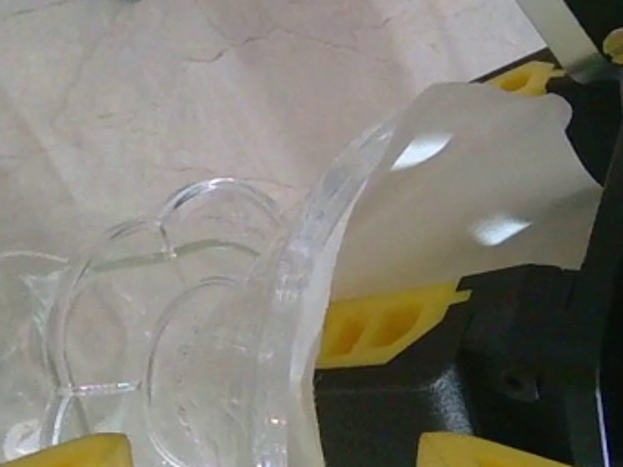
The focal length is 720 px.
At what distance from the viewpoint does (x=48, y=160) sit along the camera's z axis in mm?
266

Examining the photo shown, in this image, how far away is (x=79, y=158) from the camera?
275 mm

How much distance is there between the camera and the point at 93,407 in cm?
26.8

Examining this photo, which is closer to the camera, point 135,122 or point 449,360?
point 449,360

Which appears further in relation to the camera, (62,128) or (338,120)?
(338,120)

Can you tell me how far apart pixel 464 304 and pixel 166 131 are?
21.3cm

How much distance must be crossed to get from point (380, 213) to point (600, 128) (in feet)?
0.198

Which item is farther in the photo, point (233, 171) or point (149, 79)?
point (233, 171)

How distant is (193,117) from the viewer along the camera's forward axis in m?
0.318

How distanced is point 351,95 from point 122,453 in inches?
13.20

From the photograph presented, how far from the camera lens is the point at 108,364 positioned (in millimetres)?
275

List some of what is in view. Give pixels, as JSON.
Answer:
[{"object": "coffee filter", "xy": [480, 171]}]

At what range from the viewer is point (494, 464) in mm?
81

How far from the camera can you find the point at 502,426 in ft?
0.388

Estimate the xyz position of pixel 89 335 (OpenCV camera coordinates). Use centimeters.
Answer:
(-8.5, 3.9, 27.0)

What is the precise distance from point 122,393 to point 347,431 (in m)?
0.171

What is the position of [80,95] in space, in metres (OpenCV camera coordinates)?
(-0.092, -0.055, 0.278)

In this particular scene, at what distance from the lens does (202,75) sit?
32.4cm
